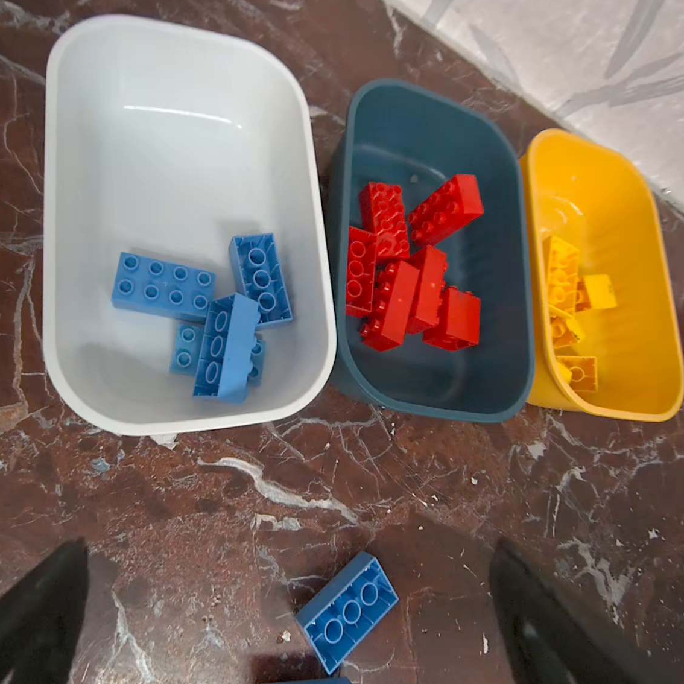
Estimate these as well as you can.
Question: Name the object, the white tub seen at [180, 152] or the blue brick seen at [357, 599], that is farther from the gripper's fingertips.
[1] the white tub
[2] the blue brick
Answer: [1] the white tub

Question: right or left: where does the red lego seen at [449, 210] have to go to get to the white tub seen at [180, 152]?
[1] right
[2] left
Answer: [2] left

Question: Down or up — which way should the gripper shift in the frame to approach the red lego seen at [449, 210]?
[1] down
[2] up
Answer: [2] up

